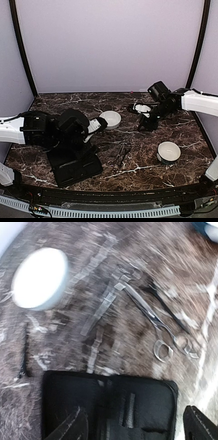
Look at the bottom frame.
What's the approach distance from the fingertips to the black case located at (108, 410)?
10.4 centimetres.
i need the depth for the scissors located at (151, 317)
27.4 centimetres.
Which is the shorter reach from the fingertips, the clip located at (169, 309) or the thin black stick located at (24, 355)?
The clip.
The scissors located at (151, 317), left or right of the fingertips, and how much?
2.8 centimetres right.
